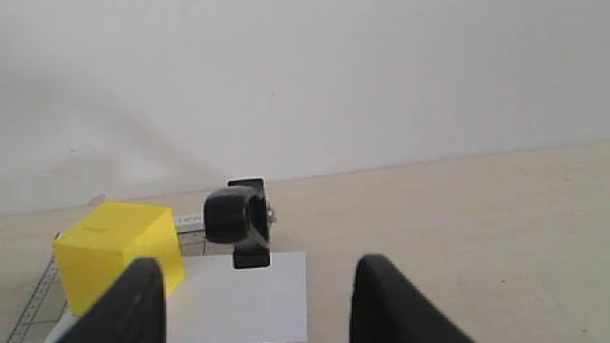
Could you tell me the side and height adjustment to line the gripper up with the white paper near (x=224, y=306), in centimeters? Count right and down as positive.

-2.2, 20.5

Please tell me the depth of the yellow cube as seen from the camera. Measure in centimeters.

45.0

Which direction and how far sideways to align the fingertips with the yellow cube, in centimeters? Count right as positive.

-9.1

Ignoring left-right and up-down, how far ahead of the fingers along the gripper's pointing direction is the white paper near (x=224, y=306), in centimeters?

28.3

